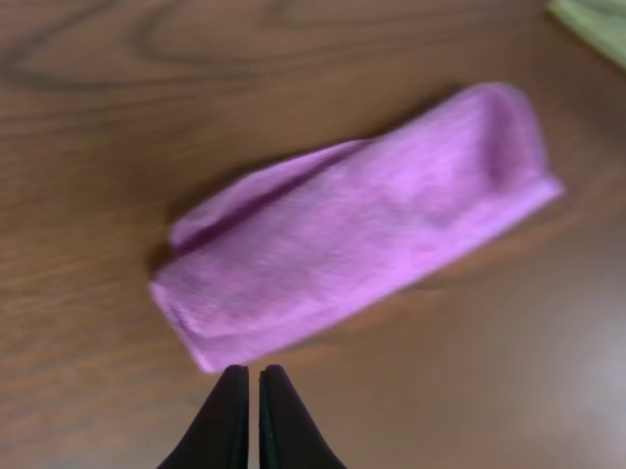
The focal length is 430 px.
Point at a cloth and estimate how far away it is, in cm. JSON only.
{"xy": [347, 220], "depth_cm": 25.8}
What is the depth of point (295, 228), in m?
0.252
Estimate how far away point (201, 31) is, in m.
0.312
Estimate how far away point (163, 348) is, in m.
0.250
